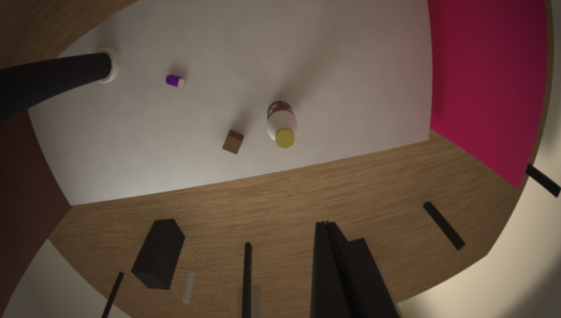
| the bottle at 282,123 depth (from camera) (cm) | 34.0 |
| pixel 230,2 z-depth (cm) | 35.3 |
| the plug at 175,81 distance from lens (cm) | 40.8 |
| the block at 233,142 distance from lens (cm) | 46.1 |
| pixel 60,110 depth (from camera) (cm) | 40.8 |
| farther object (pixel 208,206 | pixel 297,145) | pixel 208,206 |
